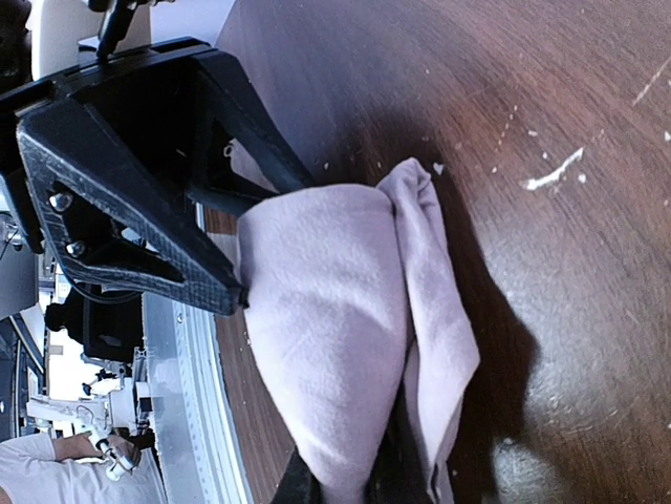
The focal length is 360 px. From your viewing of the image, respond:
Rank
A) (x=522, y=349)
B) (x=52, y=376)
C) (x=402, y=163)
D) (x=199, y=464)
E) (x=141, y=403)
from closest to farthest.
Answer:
(x=522, y=349) < (x=402, y=163) < (x=199, y=464) < (x=141, y=403) < (x=52, y=376)

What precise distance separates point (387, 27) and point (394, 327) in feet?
0.347

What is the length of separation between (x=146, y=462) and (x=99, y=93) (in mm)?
1149

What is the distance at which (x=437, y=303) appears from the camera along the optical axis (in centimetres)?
8.3

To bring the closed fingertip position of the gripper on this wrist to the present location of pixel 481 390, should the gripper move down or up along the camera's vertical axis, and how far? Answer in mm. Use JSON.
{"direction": "up", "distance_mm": 21}

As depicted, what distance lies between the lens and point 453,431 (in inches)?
2.94

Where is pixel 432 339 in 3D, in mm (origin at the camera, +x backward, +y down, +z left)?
(-81, 21, -22)

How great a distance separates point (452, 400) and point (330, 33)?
0.522 feet

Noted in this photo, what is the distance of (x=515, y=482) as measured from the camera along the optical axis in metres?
0.065

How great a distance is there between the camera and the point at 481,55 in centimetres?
8.2

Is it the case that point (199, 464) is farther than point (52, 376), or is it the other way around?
point (52, 376)

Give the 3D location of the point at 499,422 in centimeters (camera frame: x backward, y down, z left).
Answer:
(-7.2, 4.1, -3.7)

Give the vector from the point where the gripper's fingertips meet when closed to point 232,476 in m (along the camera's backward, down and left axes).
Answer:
(-0.123, 0.109, 0.080)

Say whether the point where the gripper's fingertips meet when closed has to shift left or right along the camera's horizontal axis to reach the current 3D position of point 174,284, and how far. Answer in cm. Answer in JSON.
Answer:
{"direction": "left", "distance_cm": 4.9}

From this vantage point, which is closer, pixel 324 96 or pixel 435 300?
pixel 435 300

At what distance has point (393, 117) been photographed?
0.361ft

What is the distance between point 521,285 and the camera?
7.2 centimetres

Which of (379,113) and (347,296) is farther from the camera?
(379,113)

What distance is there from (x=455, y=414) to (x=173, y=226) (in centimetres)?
8.2

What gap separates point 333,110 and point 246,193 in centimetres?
4.9

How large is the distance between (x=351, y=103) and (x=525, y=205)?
8.2cm

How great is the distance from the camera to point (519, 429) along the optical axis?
2.64 inches

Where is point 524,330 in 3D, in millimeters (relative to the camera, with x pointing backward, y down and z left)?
(-70, 18, -41)

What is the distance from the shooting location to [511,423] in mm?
69

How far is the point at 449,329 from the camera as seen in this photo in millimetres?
80

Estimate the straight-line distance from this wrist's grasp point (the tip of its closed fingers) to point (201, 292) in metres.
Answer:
0.058

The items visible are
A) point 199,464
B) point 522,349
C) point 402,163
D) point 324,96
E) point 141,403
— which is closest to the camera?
point 522,349
